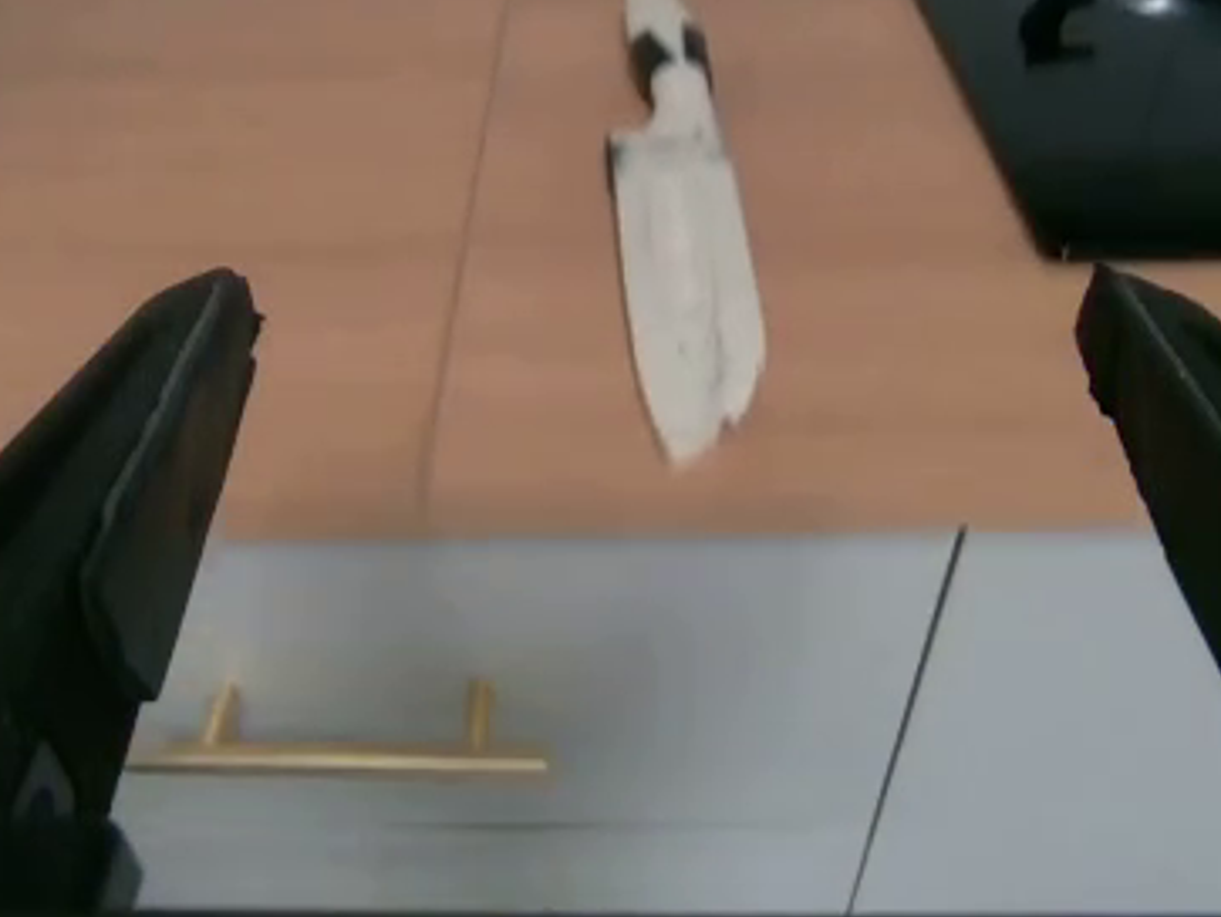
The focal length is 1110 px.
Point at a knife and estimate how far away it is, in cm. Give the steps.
Location: (676, 190)
Edges: (618, 230), (739, 213)
Size in the image = √((739 − 618)² + (230 − 213)²) = 122 px
True size ≈ 3.9 cm
Depth = focal length × true size / size in the image = 1110 × 3.9 / 122 = 35.5 cm
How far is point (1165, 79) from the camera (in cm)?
42.4
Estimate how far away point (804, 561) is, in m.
0.307
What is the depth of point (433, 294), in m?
0.336
